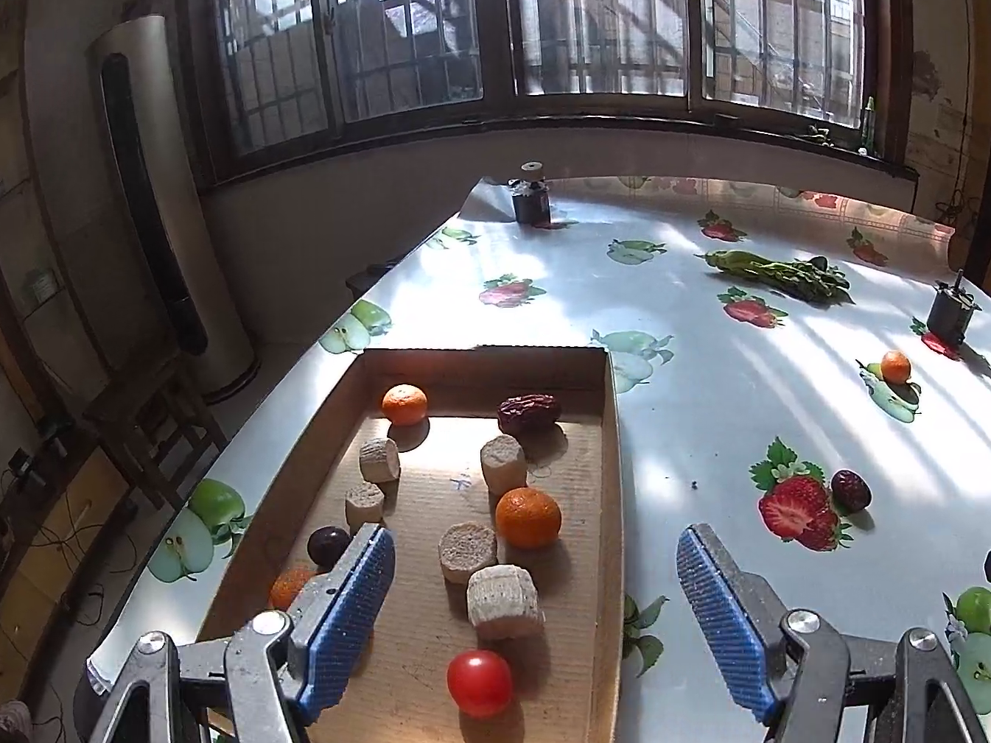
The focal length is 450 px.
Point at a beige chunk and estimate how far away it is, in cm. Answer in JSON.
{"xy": [499, 597], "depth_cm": 19.2}
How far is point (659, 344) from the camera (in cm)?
39.5
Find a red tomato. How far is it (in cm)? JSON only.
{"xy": [479, 677], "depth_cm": 16.7}
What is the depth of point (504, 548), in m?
0.247
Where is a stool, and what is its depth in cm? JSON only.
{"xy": [155, 384], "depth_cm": 106.2}
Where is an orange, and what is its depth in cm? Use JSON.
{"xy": [528, 517], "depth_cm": 23.0}
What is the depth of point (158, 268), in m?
1.224
